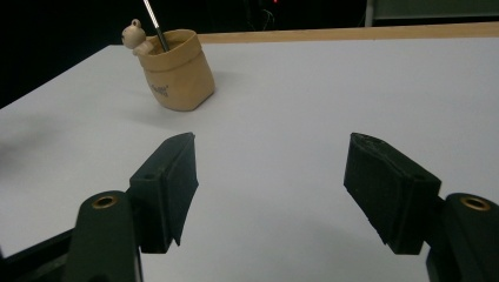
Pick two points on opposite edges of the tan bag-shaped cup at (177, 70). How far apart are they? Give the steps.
Physical span: about 7.5 cm
Opposite edges: (147, 82), (205, 60)
Apparent span = sqrt((205 - 147)^2 + (82 - 60)^2) = 62 px
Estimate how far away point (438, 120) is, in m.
0.212
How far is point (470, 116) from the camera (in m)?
0.207
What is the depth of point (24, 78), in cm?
64.5
